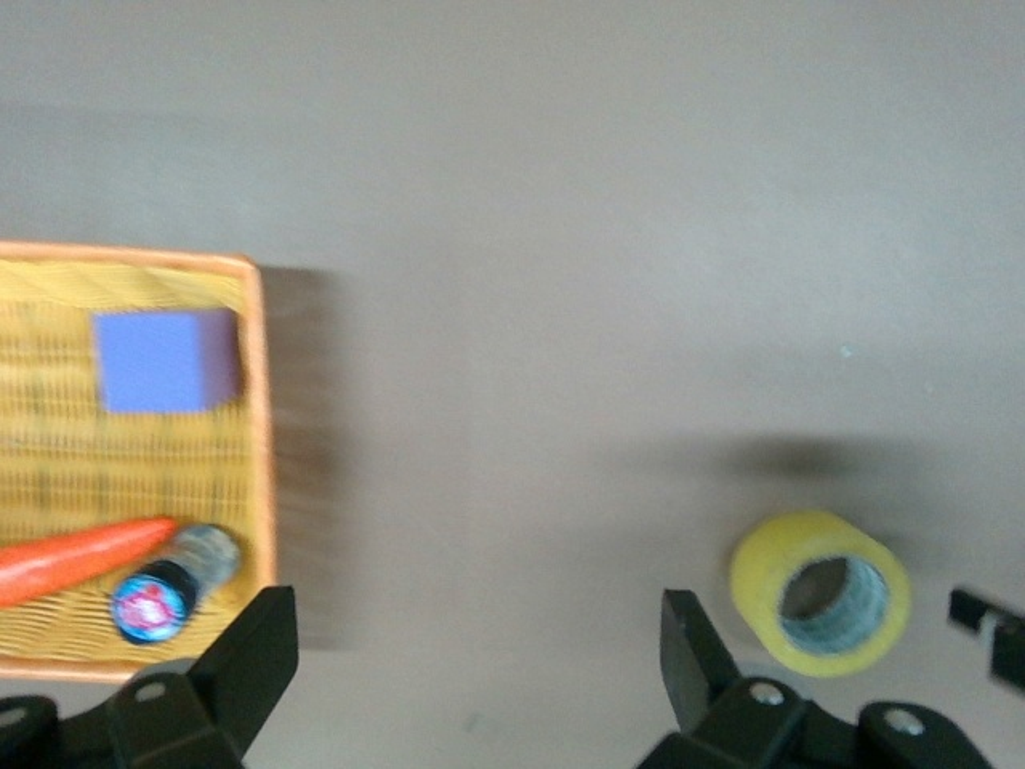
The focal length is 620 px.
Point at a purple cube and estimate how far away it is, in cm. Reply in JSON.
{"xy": [168, 361], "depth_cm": 37.4}
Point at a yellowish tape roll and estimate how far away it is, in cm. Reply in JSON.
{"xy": [838, 640], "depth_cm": 43.2}
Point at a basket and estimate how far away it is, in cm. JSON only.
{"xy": [84, 465], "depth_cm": 44.7}
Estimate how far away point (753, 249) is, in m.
0.44
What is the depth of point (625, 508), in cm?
46.8
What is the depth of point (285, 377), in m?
0.45
